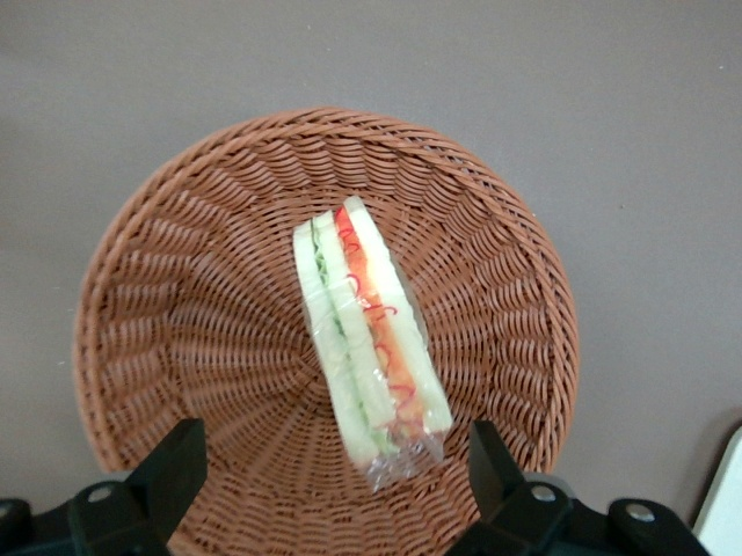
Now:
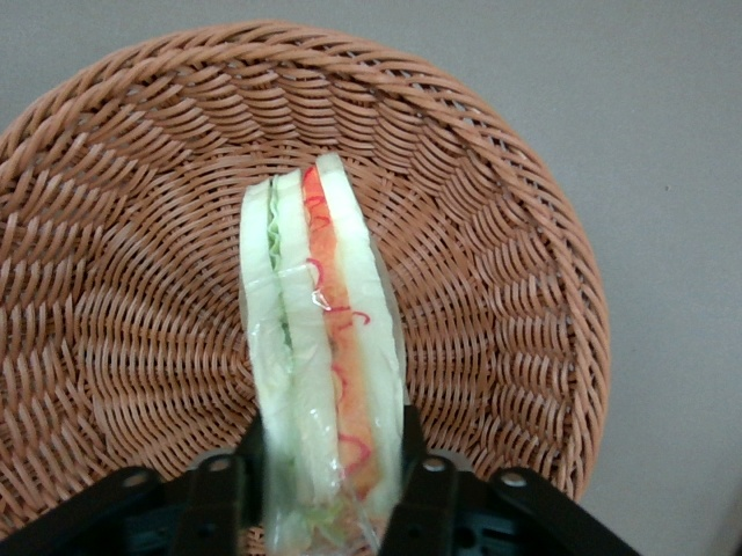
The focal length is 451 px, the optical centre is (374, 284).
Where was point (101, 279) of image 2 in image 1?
[189, 296]
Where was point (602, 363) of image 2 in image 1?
[572, 341]
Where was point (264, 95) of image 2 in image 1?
[314, 156]
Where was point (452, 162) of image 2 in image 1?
[454, 198]
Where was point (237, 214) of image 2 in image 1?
[291, 243]
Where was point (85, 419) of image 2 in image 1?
[177, 406]
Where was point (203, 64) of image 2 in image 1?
[274, 139]
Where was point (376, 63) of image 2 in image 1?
[397, 132]
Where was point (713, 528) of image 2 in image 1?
[676, 476]
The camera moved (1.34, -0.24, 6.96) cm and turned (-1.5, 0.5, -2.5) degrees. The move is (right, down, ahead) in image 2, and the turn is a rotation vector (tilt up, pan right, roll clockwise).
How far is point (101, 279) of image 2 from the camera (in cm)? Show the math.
Same point in image 1: (189, 296)
Lens distortion: small
Without the rotation = (189, 296) rotated by (1.5, -0.5, 2.5) degrees = (184, 276)
Parallax in x = 184 - 101 = 83 px
Pixels from centre = 184 - 374 = -190 px
Depth = (focal length * move right - pixels from centre * move ahead) / parallax = (451 * 1.34 - (-190) * 6.96) / 83 = (604.34 - (-1322.4)) / 83 = 1926.74 / 83 = 23.2 cm
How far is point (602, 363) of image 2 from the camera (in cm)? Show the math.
Same point in image 1: (572, 341)
Lens distortion: small
Without the rotation = (572, 341) rotated by (1.5, -0.5, 2.5) degrees = (564, 337)
Parallax in x = 564 - 602 = -38 px
Pixels from centre = 564 - 374 = 190 px
Depth = (focal length * move right - pixels from centre * move ahead) / parallax = (451 * 1.34 - 190 * 6.96) / (-38) = (604.34 - 1322.4) / (-38) = -718.06 / (-38) = 18.9 cm
